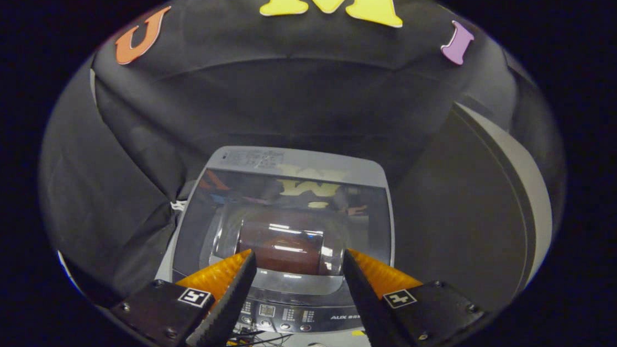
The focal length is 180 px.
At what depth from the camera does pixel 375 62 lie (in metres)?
0.382

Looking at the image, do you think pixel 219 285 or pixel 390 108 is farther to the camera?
pixel 390 108

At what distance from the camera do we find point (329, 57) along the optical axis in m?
0.384

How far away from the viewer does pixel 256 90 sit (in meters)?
0.484

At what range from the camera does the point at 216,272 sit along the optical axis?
0.312ft

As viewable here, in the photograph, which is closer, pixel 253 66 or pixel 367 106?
pixel 253 66

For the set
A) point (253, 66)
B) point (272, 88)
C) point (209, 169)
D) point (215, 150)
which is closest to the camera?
point (209, 169)

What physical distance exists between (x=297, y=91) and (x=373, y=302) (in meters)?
0.567

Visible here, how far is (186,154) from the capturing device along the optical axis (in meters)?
0.737

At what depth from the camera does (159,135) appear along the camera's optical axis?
597 mm

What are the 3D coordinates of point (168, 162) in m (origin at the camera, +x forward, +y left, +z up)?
(0.767, 0.781, 0.089)

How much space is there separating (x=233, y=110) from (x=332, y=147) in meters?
0.416

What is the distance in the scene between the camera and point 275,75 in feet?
1.439

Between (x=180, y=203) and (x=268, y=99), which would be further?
(x=180, y=203)

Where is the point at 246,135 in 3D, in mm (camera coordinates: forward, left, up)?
(654, 240, 175)

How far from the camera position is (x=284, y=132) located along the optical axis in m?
0.648

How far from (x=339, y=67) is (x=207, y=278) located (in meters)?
0.562

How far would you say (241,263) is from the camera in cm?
11.6

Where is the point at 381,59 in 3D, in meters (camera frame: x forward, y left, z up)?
(0.371, -0.212, 0.379)

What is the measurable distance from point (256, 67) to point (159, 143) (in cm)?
66.3

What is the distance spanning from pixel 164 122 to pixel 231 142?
13.38 inches

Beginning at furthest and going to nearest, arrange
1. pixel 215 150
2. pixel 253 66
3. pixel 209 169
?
pixel 215 150 > pixel 253 66 > pixel 209 169

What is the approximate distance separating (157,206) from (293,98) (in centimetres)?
107.7
